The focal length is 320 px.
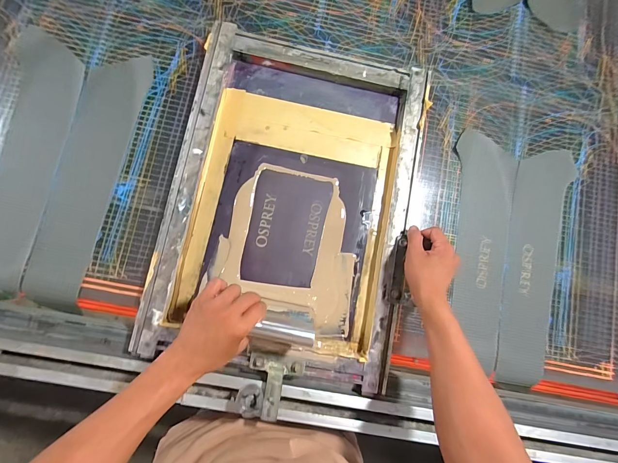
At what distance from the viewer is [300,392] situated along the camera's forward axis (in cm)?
48.7

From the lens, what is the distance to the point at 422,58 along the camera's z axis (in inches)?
24.15

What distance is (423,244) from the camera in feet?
1.651

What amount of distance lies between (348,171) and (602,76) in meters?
0.564

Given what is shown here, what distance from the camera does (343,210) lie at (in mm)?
561

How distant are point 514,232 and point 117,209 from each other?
2.303ft

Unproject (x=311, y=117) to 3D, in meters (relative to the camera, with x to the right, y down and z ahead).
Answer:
(0.005, -0.207, 0.575)

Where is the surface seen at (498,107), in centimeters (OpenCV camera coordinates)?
(36.8, -24.1, 61.5)

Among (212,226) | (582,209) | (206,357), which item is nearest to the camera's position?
(206,357)

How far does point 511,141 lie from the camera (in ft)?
1.984

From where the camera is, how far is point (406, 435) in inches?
18.95

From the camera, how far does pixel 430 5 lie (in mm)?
628

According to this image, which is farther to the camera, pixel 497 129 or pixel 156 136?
pixel 497 129

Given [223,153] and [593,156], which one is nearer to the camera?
[223,153]

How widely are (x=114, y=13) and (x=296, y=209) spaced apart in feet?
1.604

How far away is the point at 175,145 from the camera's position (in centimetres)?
55.3

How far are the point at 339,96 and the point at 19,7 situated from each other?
1.924ft

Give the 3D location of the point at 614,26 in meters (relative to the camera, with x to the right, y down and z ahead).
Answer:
(0.630, -0.423, 0.651)

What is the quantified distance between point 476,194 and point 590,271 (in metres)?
0.259

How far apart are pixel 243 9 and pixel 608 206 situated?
0.791m

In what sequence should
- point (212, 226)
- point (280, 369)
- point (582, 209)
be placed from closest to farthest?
point (280, 369)
point (212, 226)
point (582, 209)

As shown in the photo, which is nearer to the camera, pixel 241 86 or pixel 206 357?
pixel 206 357

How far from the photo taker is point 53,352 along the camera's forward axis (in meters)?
0.473
